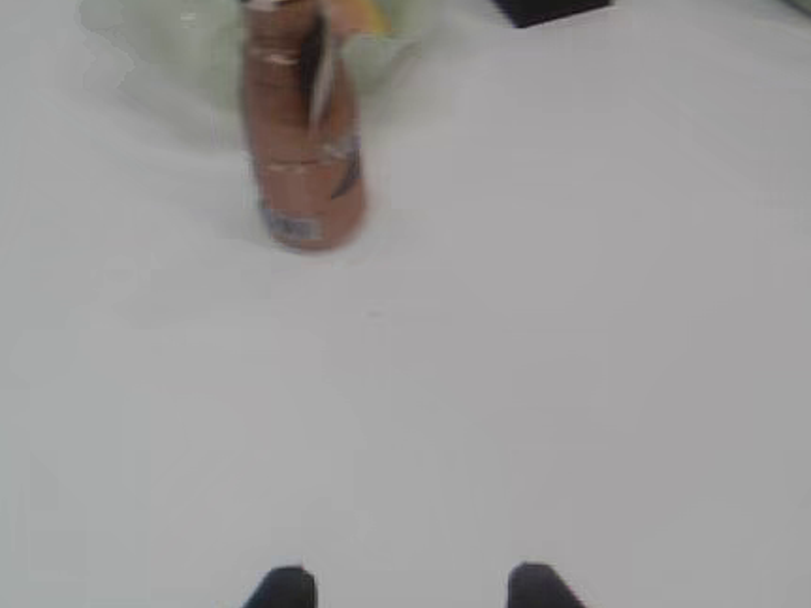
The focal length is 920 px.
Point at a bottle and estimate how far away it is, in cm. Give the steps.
Position in the image: (298, 95)
Endpoints: (243, 112), (357, 102)
Size in pixels = sqrt((357 - 243)^2 + (112 - 102)^2) = 114 px
Physical size ≈ 5.5 cm
Depth = focal length * physical size / size in pixels = 920 * 5.5 / 114 = 44.4 cm
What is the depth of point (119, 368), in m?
0.45
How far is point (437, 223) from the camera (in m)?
0.51
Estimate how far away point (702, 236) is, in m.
0.50
